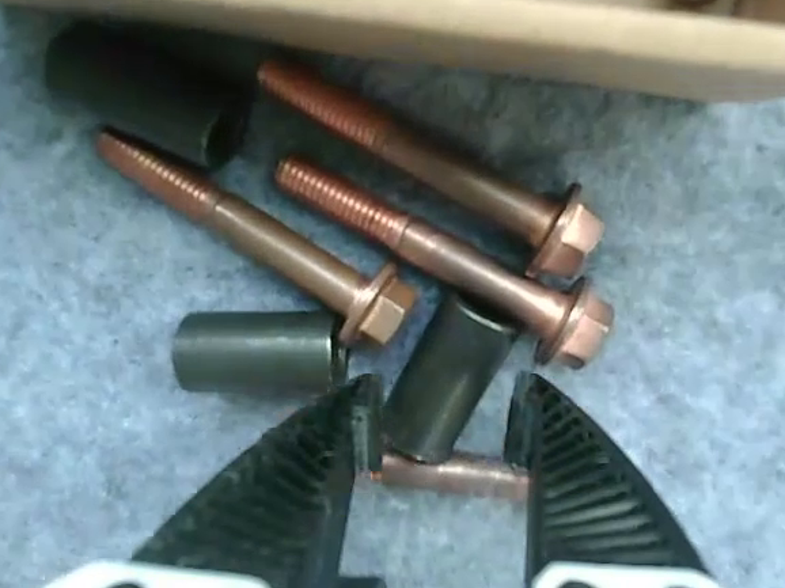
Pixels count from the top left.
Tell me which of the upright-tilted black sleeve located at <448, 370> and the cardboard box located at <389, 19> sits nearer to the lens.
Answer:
cardboard box
